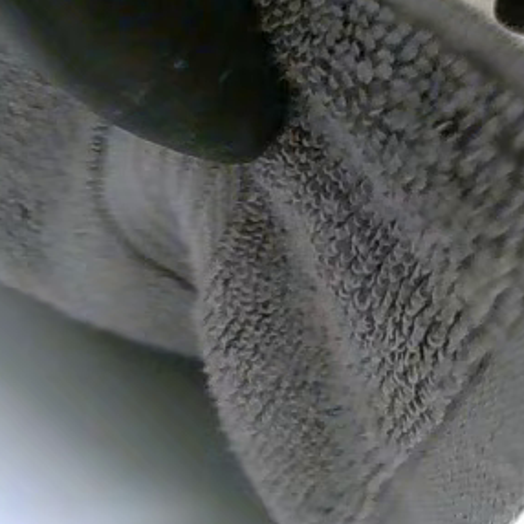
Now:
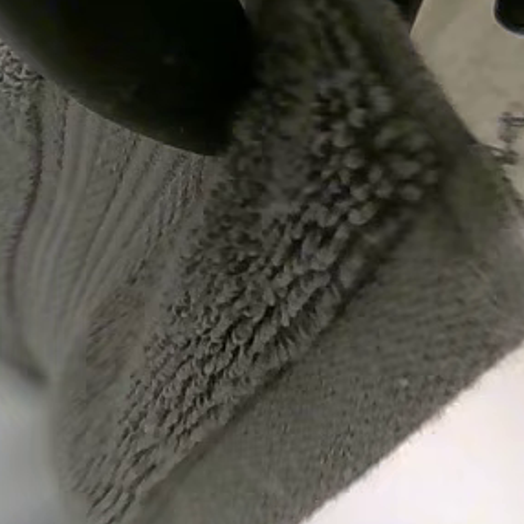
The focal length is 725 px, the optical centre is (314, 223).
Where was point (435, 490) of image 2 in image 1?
out of view
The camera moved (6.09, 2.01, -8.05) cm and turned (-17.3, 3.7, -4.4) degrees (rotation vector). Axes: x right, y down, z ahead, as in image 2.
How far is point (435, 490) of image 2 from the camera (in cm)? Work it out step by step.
Same point in image 1: out of view, so can't triangulate
Depth by eye ≈ 48.6 cm
